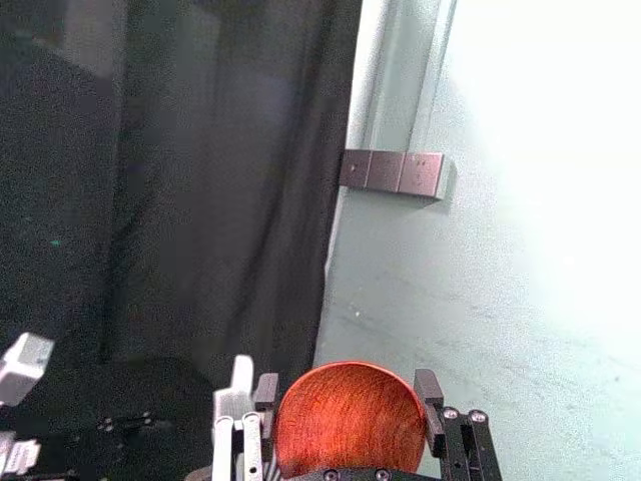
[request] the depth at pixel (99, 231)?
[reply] 74.6 cm
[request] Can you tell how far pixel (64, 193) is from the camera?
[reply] 69.9 cm
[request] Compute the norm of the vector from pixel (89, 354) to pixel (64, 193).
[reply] 32.9 cm
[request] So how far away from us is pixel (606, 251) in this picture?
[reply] 61.5 cm
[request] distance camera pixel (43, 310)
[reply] 72.4 cm
